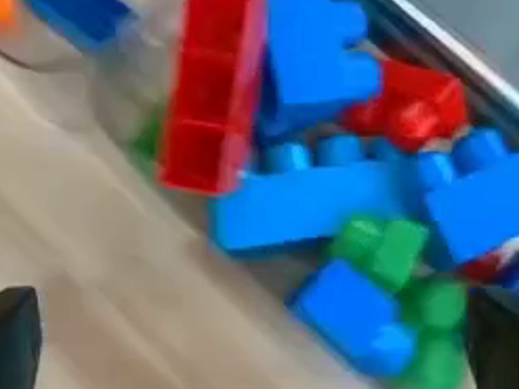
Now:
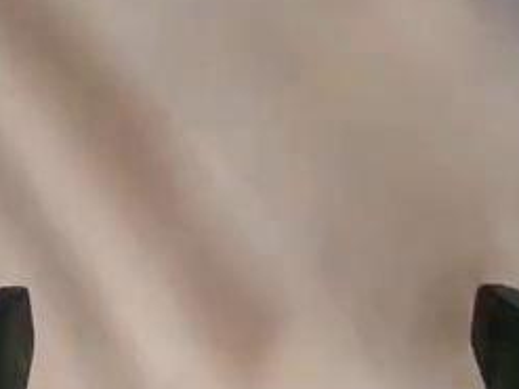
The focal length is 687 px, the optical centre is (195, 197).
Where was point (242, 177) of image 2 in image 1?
out of view
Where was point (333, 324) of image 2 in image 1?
out of view
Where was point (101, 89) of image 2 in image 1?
out of view
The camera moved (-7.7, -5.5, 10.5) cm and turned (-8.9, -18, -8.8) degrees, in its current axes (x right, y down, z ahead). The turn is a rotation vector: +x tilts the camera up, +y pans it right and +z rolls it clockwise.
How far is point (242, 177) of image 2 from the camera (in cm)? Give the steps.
In image 1: out of view, so can't triangulate
Depth ~ 31.3 cm
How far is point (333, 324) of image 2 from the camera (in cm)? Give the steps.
In image 1: out of view, so can't triangulate
Depth ~ 29.8 cm
